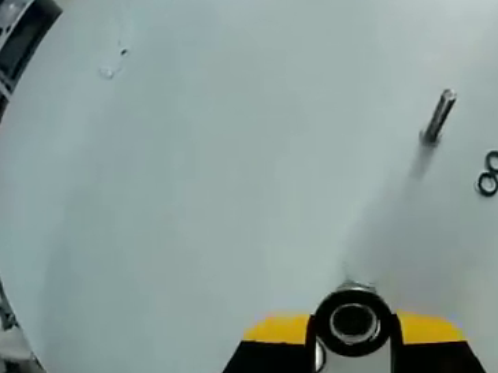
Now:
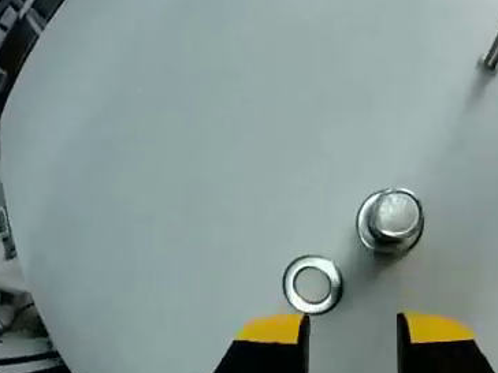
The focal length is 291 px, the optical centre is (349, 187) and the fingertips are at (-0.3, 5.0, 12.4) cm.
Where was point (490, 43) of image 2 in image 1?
[428, 121]
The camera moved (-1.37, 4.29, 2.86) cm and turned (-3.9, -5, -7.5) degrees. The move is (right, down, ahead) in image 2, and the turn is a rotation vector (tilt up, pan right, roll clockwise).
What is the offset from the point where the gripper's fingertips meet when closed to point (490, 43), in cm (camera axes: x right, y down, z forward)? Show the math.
Match in image 1: (428, 121)
Lens distortion: too large to triangulate
Depth: about 18.6 cm
Right of the camera: about 10.9 cm
Down from the camera: about -11.2 cm
Offset = (right, down, depth) - fingertips = (10.9, -11.2, 18.6) - (-0.3, 5.0, 12.4) = (11.2, -16.2, 6.2) cm
Between the fingers? no
